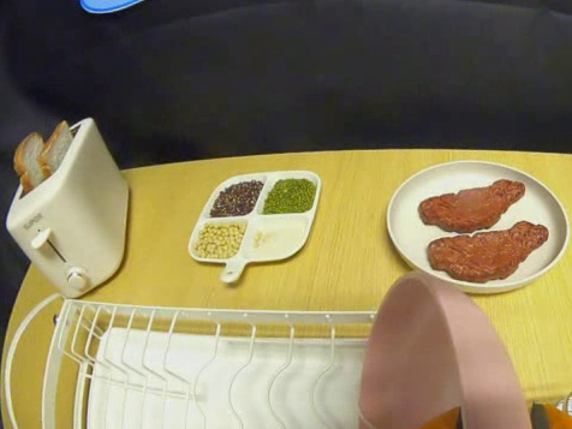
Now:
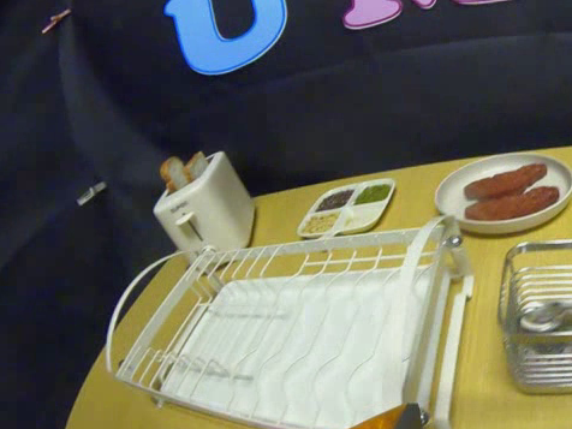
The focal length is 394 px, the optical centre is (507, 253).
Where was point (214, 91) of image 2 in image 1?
[97, 33]
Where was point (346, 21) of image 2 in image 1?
out of view
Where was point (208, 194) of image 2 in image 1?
[69, 196]
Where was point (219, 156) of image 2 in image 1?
[86, 126]
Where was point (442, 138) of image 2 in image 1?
[377, 118]
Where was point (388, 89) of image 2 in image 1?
[323, 46]
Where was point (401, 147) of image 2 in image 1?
[322, 122]
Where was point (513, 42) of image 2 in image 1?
[502, 14]
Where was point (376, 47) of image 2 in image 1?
out of view
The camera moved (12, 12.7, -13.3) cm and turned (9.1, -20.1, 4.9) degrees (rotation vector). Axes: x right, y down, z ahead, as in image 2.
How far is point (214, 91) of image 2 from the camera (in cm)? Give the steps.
In image 1: (97, 33)
Lens distortion: too large to triangulate
Depth ≈ 60.7 cm
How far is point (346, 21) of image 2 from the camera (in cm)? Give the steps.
In image 1: out of view, so can't triangulate
Depth ≈ 56.3 cm
